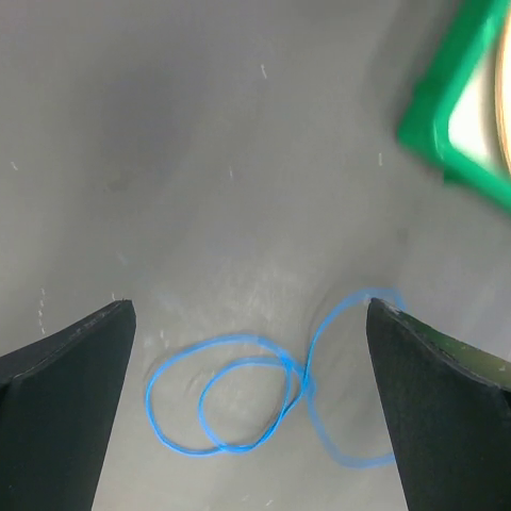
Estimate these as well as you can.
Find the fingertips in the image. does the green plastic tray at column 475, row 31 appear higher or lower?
higher
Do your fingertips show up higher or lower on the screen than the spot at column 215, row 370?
higher
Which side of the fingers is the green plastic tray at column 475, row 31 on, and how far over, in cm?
13.4 centimetres right
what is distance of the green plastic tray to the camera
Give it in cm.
24.5 centimetres
